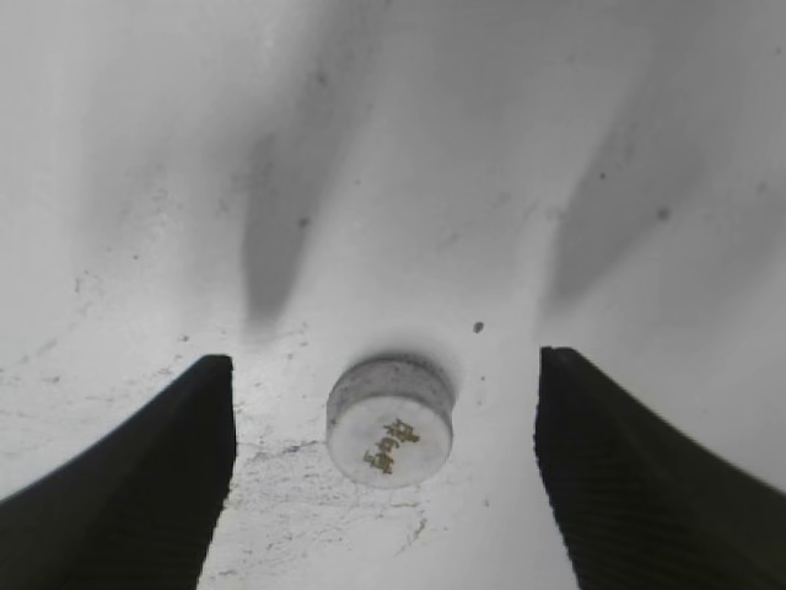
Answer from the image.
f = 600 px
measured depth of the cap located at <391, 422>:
132 mm
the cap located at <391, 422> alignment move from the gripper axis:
0 mm right; 11 mm down
